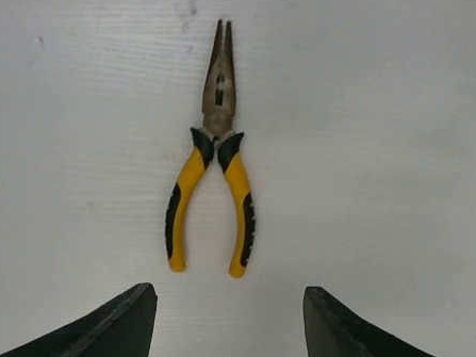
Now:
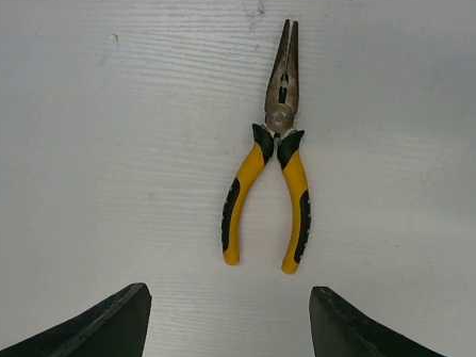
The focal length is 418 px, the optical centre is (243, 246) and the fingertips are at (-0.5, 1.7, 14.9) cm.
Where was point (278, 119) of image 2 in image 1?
[216, 122]
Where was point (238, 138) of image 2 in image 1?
[176, 142]
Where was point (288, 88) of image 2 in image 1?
[224, 90]
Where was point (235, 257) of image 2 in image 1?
[181, 263]
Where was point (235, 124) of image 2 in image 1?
[173, 127]
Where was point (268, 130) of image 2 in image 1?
[207, 133]
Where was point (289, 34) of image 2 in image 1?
[222, 35]
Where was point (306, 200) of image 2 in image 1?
[249, 203]
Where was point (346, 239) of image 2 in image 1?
[291, 239]
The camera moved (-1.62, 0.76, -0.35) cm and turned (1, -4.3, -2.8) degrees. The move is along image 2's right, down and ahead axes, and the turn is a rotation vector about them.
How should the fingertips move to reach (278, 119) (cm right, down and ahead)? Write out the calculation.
Match in image 1: (216, 122)
Lens distortion: small
With the camera's turn undone = (216, 122) rotated by (-1, 4.3, 2.8) degrees = (253, 130)
Parallax in x = 253 − 278 = -25 px
Pixels from centre = 253 − 243 = 10 px
Depth = (focal length × move right − pixels from centre × move ahead) ÷ parallax = (418 × (-1.62) − 10 × (-0.35)) ÷ (-25) = (-677.16 − (-3.5)) ÷ (-25) = -673.66 ÷ (-25) = 26.9 cm
Right of the camera = (x − centre x) × depth ÷ focal length = (278 − 243) × 26.9 ÷ 418 = 2.3 cm
Down from the camera = (y − centre y) × depth ÷ focal length = (119 − 246) × 26.9 ÷ 418 = -8.2 cm
From the fingertips = (right, down, depth) − fingertips = (2.3, -8.2, 26.9) − (-0.5, 1.7, 14.9) = (2.8, -9.9, 12.0) cm
If I closed now, would that point be between the fingertips? no
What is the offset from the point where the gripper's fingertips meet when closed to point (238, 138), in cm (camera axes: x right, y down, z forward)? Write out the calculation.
Match in image 1: (176, 142)
Lens distortion: small
With the camera's turn undone = (176, 142) rotated by (-1, 4.3, 2.8) degrees = (213, 148)
Parallax in x = 213 − 238 = -25 px
Pixels from centre = 213 − 243 = -30 px
Depth = (focal length × move right − pixels from centre × move ahead) ÷ parallax = (418 × (-1.62) − (-30) × (-0.35)) ÷ (-25) = (-677.16 − 10.5) ÷ (-25) = -687.66 ÷ (-25) = 27.5 cm
Right of the camera = (x − centre x) × depth ÷ focal length = (238 − 243) × 27.5 ÷ 418 = -0.3 cm
Down from the camera = (y − centre y) × depth ÷ focal length = (138 − 246) × 27.5 ÷ 418 = -7.1 cm
From the fingertips = (right, down, depth) − fingertips = (-0.3, -7.1, 27.5) − (-0.5, 1.7, 14.9) = (0.2, -8.8, 12.6) cm
If I closed now, would that point be between the fingertips? no
